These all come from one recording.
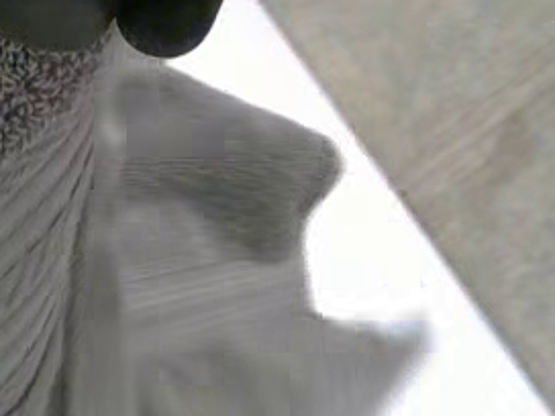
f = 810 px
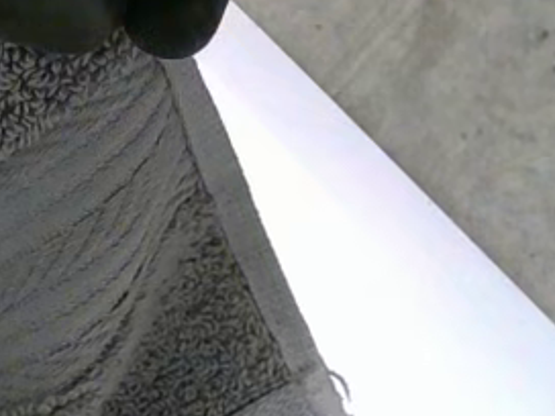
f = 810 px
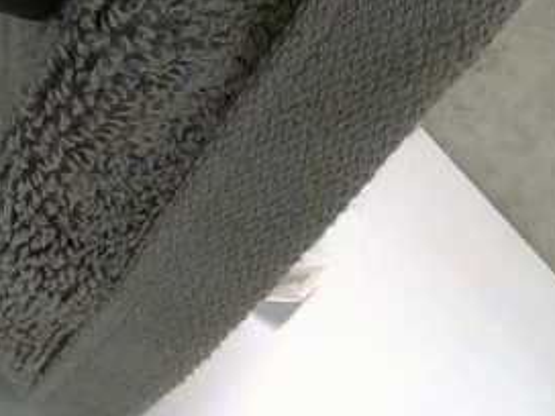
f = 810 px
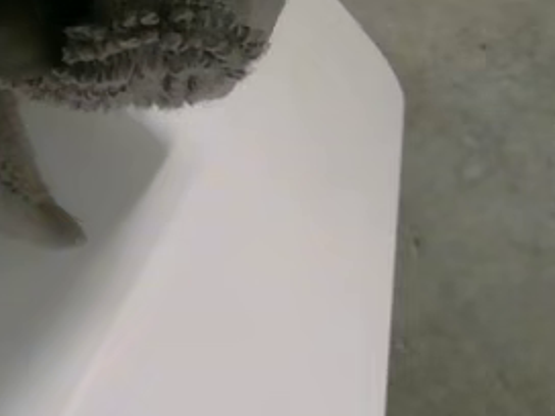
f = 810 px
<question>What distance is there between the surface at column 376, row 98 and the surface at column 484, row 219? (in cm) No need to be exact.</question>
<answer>22 centimeters.</answer>
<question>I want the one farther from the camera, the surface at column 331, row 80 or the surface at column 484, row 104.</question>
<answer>The surface at column 484, row 104.</answer>
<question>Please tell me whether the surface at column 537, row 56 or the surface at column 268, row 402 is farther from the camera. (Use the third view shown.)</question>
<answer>The surface at column 537, row 56.</answer>
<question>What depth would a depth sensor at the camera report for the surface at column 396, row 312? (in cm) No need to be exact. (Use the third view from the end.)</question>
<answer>49 centimeters.</answer>
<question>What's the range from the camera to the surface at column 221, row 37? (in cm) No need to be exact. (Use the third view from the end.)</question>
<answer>66 centimeters.</answer>
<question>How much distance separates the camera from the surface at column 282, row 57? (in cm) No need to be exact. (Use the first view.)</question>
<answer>75 centimeters.</answer>
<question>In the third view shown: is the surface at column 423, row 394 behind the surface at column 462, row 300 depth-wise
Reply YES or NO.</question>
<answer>NO.</answer>
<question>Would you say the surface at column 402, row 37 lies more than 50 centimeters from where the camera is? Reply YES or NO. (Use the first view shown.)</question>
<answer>YES.</answer>
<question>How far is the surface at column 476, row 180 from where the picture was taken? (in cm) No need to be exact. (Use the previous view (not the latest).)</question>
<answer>68 centimeters.</answer>
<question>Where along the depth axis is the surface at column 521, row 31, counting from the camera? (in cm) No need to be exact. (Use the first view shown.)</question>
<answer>69 centimeters.</answer>
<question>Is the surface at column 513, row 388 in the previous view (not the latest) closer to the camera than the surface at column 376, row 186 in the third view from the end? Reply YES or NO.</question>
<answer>YES.</answer>
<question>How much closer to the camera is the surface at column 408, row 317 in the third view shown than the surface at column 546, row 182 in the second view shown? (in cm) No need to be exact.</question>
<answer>21 centimeters.</answer>
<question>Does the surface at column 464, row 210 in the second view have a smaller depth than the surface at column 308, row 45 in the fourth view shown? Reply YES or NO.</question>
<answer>NO.</answer>
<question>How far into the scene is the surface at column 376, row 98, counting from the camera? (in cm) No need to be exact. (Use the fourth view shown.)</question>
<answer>60 centimeters.</answer>
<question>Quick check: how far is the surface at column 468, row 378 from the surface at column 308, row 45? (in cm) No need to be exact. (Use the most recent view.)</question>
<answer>47 centimeters.</answer>
